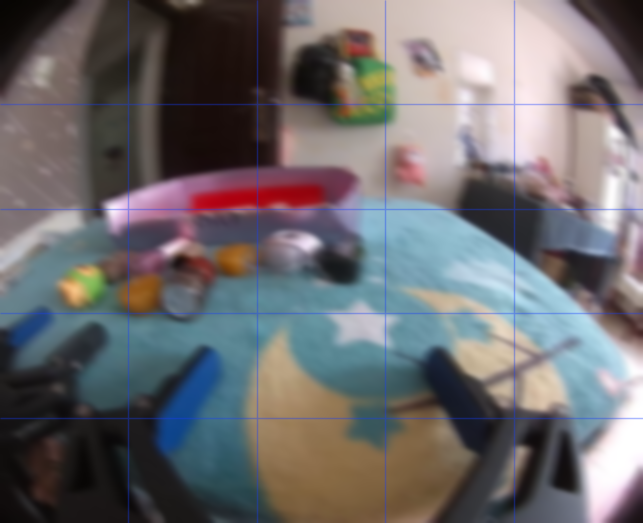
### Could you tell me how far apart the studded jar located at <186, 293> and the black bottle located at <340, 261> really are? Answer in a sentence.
Going straight from the studded jar located at <186, 293> to the black bottle located at <340, 261> covers 104 millimeters.

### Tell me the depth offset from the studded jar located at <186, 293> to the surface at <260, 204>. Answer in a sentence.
The depth of the surface at <260, 204> exceeds that of the studded jar located at <186, 293> by 282 millimeters.

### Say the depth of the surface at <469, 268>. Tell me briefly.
The scene depth at the surface at <469, 268> is 203 millimeters.

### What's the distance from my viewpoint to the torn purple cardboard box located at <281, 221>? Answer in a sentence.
The z-distance from the camera to the torn purple cardboard box located at <281, 221> is 232 millimeters.

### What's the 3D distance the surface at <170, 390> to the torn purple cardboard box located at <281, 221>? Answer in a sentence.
In the real scene, the surface at <170, 390> and the torn purple cardboard box located at <281, 221> are separated by 190 millimeters, point to point.

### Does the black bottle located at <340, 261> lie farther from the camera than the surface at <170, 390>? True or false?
true

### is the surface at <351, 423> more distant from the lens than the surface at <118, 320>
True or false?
false

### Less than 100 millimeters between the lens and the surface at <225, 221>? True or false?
false

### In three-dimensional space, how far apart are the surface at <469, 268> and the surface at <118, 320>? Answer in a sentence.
The distance from the surface at <469, 268> to the surface at <118, 320> is 296 millimeters.

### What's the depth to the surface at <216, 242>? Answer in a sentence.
From the viewpoint of this photo, the surface at <216, 242> is 243 millimeters away.

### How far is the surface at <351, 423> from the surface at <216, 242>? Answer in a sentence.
Taking depth into account, the surface at <351, 423> and the surface at <216, 242> are 223 millimeters apart.

